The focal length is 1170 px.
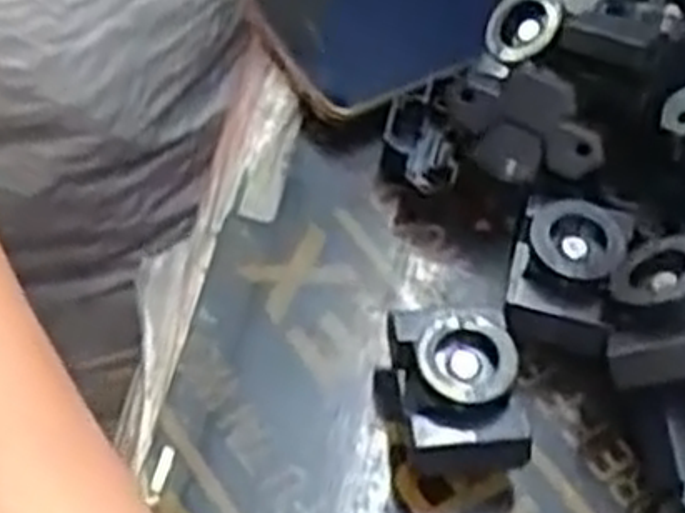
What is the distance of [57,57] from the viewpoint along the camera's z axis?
1.658ft

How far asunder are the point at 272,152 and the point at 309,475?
138mm

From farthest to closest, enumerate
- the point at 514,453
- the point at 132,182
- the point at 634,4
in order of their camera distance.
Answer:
1. the point at 132,182
2. the point at 634,4
3. the point at 514,453

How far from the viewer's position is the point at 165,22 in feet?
1.767

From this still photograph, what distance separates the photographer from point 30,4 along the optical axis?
1.566 feet

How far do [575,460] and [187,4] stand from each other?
27.8 cm

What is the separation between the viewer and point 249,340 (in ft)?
1.352

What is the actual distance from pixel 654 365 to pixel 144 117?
1.017 ft

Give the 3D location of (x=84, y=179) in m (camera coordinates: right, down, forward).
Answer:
(-0.133, -0.040, 0.600)

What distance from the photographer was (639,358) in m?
0.372

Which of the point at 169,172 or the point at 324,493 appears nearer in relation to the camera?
the point at 324,493

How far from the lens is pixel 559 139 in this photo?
41.1 cm

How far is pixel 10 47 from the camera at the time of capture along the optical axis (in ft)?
1.601

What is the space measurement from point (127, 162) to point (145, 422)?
22.8 cm

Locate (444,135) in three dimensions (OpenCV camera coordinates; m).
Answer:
(0.040, -0.048, 0.467)

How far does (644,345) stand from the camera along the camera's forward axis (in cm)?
37.5

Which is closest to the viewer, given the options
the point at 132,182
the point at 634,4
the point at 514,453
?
the point at 514,453

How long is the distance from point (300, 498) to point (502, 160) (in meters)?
0.140

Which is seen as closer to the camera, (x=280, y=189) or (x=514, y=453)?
(x=514, y=453)

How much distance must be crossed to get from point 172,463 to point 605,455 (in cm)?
14.7

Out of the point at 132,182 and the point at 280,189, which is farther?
the point at 132,182

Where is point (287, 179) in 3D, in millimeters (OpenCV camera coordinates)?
(-22, -30, 461)

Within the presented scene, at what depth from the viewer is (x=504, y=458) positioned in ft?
1.223
